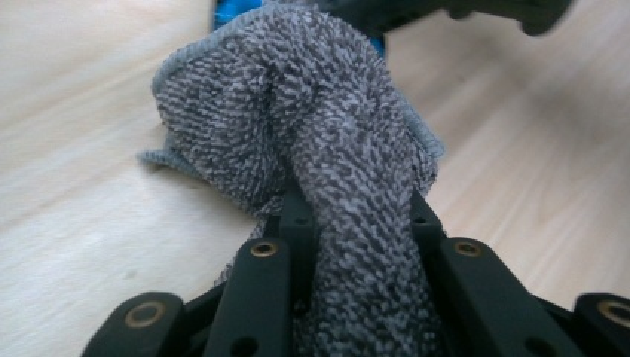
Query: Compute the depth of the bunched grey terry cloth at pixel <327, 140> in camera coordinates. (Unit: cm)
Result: It's 7.0 cm away.
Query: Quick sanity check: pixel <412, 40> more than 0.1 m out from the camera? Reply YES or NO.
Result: YES
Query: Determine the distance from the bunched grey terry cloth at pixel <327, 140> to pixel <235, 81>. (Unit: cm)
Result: roughly 2.6 cm
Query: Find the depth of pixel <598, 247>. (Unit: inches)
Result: 6.6 in from the camera.
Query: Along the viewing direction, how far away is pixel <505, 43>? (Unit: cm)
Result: 20.5 cm or so.
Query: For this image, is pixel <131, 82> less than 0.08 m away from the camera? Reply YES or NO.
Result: NO
